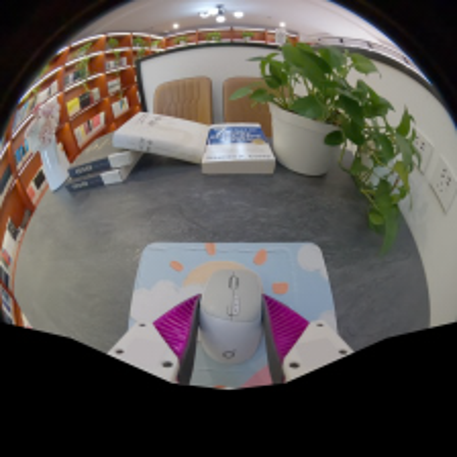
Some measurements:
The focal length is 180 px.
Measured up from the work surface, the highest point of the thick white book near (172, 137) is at 0.104 m.
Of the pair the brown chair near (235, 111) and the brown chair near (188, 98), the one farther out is the brown chair near (188, 98).
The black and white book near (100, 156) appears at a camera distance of 0.314 m.
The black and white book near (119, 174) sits 0.328 m from the camera.
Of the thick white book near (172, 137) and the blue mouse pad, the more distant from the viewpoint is the thick white book.
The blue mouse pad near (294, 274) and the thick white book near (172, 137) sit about 0.341 m from each other.
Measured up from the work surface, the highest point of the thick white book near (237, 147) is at 0.032 m.
